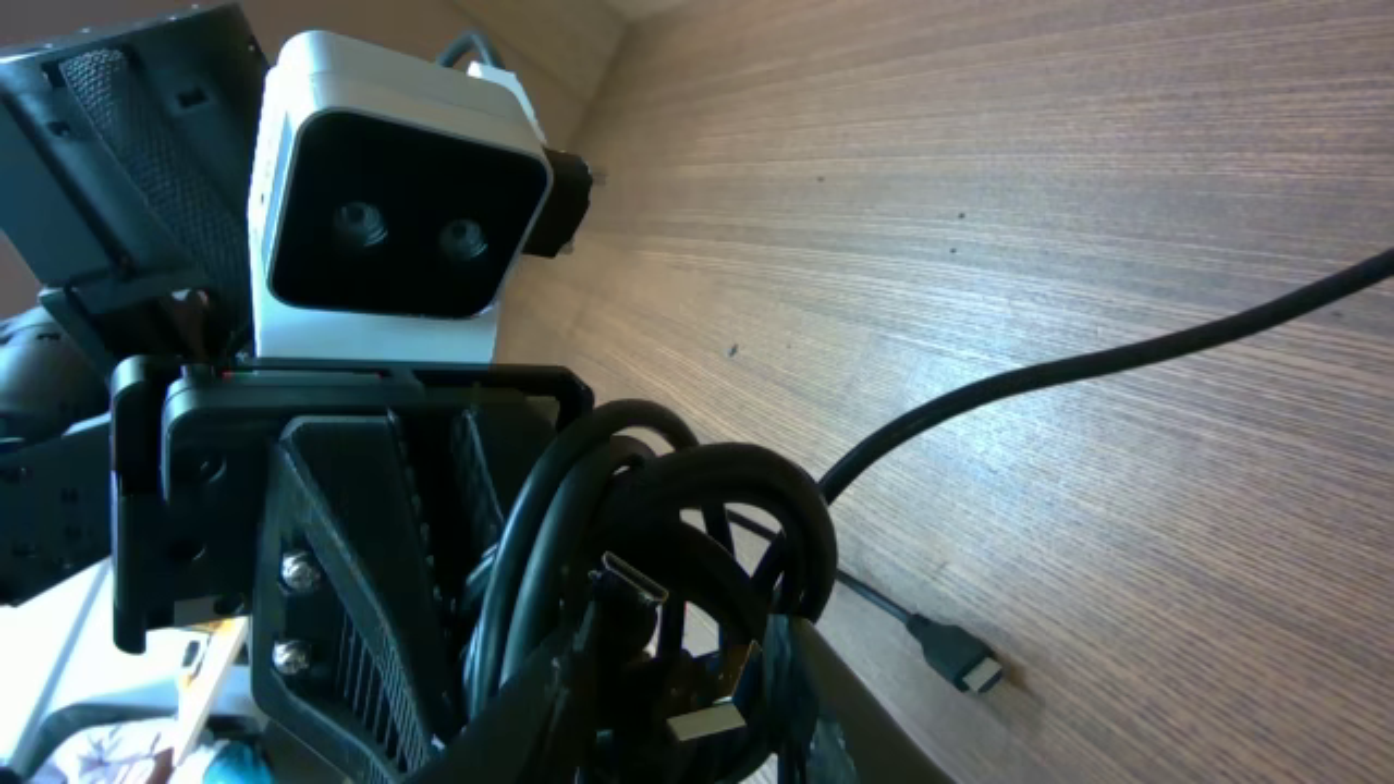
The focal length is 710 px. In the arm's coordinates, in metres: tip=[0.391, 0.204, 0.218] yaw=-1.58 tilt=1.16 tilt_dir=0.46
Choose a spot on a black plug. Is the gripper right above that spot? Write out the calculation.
Black plug: at (961, 660)
Going straight down, the gripper lands at: (1194, 744)
Error right in the image ≈ -0.075 m
Error up in the image ≈ 0.034 m
Image right, in the arm's axes = (cos(yaw), sin(yaw)) = (cos(-1.58), sin(-1.58)) = (-0.009, -1.000)
Image up, in the arm's axes = (-sin(yaw), cos(yaw)) = (1.000, -0.009)
Move = error right * image right + error up * image up = -0.075 * (-0.009, -1.000) + 0.034 * (1.000, -0.009) = (0.035, 0.075) m
Target = tip + move = (0.391, 0.204) + (0.035, 0.075) = (0.426, 0.279) m
Distance to move = sqrt(0.035^2 + 0.075^2) = 0.083 m
Lined up (within 0.02 m)? 0.083 >= 0.02, so no
